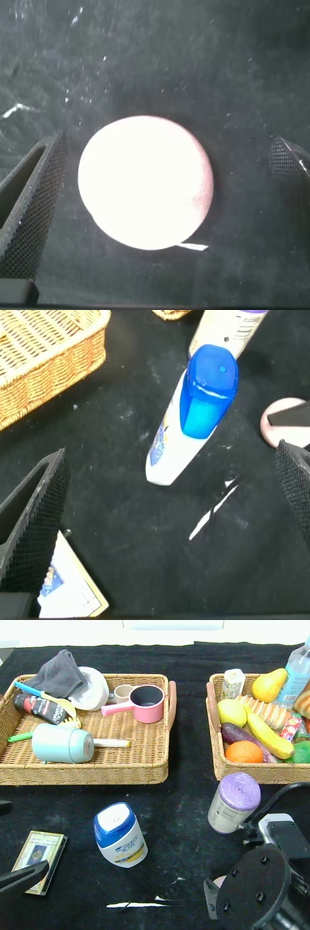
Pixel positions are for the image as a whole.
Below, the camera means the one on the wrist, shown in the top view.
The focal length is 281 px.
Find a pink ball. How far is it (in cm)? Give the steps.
Location: (145, 182)
Edge pixels: (77, 182), (213, 182)
Span in the image = 213 - 77 = 136 px
Physical span: about 6.3 cm
Distance = focal length * physical span / span in the image = 281 * 6.3 / 136 = 13.0 cm
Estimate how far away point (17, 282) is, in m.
0.063
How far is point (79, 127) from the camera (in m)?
0.162
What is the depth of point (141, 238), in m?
0.131
